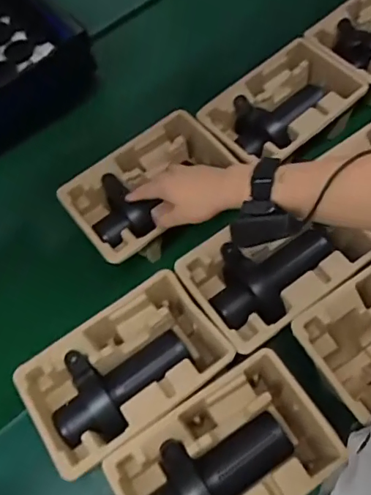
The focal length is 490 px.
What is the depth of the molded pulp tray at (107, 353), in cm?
60.4
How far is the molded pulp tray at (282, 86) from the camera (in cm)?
75.0
